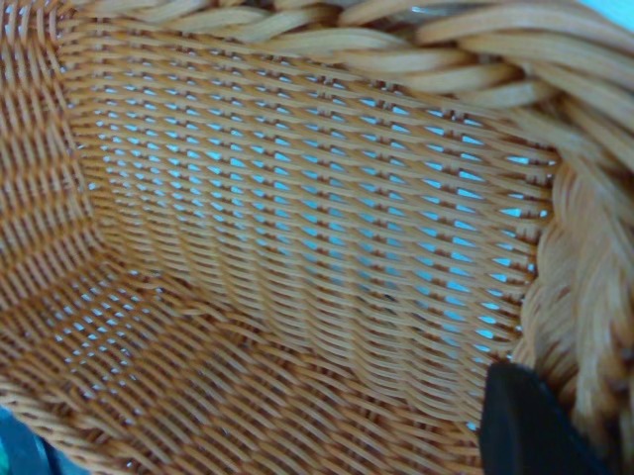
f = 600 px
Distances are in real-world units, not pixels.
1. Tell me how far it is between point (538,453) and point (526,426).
0.008 m
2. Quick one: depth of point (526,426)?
0.098 m
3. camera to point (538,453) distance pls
0.091 m
